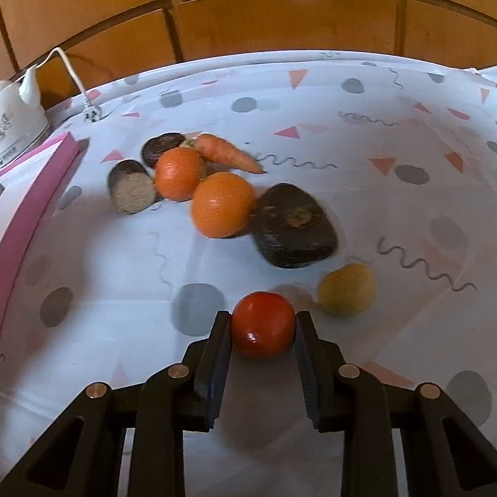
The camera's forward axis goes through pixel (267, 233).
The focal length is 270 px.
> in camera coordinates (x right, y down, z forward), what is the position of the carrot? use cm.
(-2.5, -7.0, 19.7)
